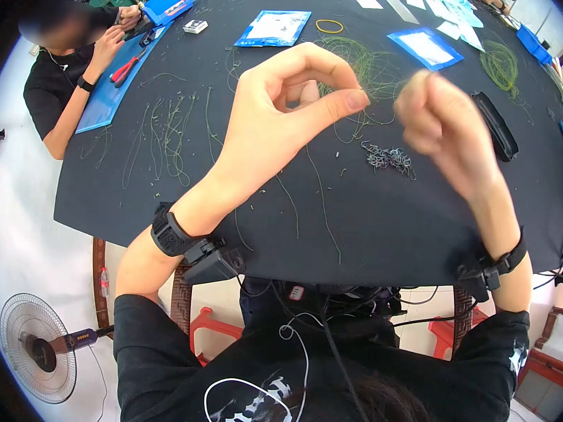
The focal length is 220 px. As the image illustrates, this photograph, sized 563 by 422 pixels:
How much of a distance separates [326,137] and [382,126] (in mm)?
71

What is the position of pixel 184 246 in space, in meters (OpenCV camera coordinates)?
(-0.085, 0.031, 0.172)

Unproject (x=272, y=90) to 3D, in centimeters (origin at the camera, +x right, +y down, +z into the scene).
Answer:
(-0.7, -7.6, 12.2)

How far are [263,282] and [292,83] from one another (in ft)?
1.28

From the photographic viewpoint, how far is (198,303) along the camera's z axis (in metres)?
1.04

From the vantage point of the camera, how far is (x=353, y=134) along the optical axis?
228mm

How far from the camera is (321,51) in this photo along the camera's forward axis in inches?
4.03

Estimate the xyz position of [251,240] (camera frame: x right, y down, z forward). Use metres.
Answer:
(-0.033, 0.032, 0.230)

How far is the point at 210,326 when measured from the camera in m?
0.89

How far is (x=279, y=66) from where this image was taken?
0.353 feet

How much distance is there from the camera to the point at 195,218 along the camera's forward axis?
15.7 centimetres

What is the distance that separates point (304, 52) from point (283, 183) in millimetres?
146

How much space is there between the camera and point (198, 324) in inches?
34.69

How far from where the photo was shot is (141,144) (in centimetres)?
27.9

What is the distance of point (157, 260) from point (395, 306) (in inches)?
20.83

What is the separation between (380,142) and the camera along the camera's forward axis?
220mm
